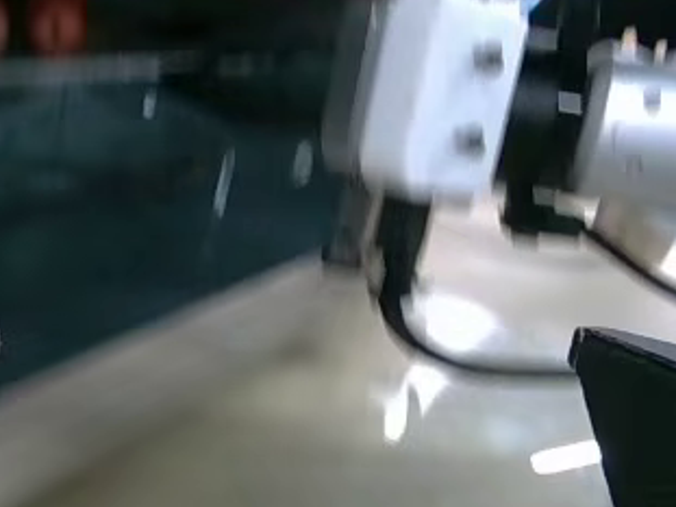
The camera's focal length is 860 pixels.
measured depth of the point at (411, 170) ... 20.8 centimetres
depth reading for the point at (420, 92) ... 20.3 centimetres
estimated depth of the point at (390, 122) ... 20.6 centimetres
the point at (411, 170) / the point at (390, 29) distance ... 3.3 centimetres
lens-to-point at (505, 471) distance ... 32.5 centimetres
